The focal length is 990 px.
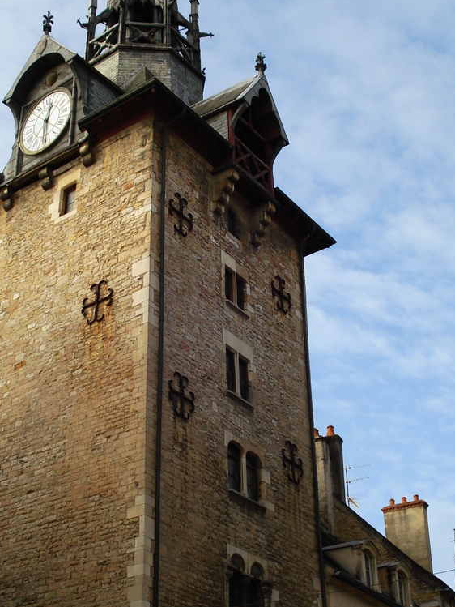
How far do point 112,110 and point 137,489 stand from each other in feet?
27.5

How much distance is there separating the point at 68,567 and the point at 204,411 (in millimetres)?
3992

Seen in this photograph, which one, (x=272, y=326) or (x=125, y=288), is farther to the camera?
(x=272, y=326)

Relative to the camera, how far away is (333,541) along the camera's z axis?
23505 mm

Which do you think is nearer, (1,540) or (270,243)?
(1,540)

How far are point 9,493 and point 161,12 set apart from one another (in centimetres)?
1411

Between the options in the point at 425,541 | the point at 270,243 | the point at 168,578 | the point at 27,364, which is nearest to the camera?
the point at 168,578

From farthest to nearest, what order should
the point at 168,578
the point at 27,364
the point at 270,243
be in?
the point at 270,243
the point at 27,364
the point at 168,578

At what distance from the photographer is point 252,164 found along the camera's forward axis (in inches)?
925

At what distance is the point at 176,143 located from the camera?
21.3 m

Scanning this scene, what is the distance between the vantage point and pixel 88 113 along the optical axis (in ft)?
72.7

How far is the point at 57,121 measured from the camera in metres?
22.7

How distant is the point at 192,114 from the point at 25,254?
4.76 m

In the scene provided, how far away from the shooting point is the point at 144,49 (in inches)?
994

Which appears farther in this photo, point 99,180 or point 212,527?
point 99,180

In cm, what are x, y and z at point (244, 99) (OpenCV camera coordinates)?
(38, -470, 2298)

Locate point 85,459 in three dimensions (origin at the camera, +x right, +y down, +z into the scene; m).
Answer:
(-2.56, 2.80, 17.59)

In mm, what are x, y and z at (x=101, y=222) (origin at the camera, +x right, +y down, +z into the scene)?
(-2602, -1672, 20355)

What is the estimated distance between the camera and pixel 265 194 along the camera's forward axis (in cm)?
2300

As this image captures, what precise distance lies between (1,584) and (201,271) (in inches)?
288

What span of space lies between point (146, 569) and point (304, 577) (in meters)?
5.42

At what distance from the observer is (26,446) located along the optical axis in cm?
1885

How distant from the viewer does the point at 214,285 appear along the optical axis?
20709mm
